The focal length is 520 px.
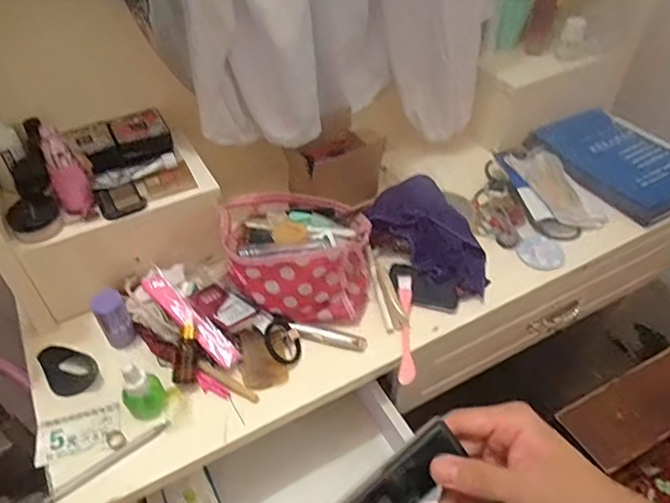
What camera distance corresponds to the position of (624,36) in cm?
96.4

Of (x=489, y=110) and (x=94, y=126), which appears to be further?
(x=489, y=110)

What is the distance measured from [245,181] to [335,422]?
0.455 metres

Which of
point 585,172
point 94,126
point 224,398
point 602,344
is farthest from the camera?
point 602,344

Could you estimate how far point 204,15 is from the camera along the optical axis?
0.547m

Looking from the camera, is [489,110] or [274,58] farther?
[489,110]

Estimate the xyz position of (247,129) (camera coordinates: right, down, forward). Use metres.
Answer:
(-0.120, -0.166, 0.701)

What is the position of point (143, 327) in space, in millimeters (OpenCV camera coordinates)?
(-242, 96, 638)

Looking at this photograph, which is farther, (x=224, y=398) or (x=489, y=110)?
(x=489, y=110)

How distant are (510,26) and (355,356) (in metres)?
0.592

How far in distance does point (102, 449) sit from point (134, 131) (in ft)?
1.269

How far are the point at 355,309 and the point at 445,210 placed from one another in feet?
0.635

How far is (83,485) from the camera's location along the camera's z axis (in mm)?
512

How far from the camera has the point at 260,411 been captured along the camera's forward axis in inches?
23.04

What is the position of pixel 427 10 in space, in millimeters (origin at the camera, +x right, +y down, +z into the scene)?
(128, -334, 727)

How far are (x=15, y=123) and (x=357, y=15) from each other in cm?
45.8

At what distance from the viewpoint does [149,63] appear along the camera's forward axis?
2.191ft

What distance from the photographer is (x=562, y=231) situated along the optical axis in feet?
2.576

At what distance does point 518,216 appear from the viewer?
791mm

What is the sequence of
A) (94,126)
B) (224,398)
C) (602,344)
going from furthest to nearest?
(602,344) → (94,126) → (224,398)

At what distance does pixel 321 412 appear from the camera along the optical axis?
2.338 feet

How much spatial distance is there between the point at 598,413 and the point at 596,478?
502mm

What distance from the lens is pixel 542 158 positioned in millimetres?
838
